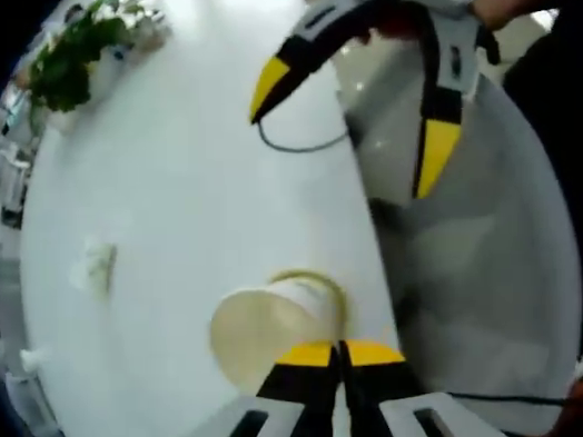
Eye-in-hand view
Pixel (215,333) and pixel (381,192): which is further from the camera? Pixel (381,192)
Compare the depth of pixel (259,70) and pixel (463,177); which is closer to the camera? Pixel (463,177)
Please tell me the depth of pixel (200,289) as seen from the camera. Approx. 26.4 centimetres
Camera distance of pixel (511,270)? Approx. 13.9 centimetres
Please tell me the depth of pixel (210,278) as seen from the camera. Approx. 26.6 centimetres
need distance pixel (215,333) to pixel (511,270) Approx. 23.8 centimetres
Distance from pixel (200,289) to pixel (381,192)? Approx. 24.6 centimetres
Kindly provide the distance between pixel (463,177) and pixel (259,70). Approx. 34.1 centimetres
